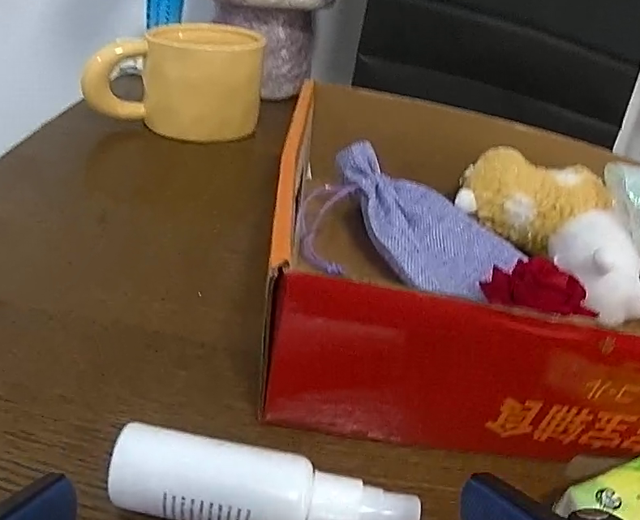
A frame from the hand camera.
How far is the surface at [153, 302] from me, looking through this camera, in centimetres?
27.9
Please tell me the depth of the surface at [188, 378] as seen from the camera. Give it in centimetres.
24.1
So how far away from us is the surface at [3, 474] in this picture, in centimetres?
18.2
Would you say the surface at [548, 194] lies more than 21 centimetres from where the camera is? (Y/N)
Y
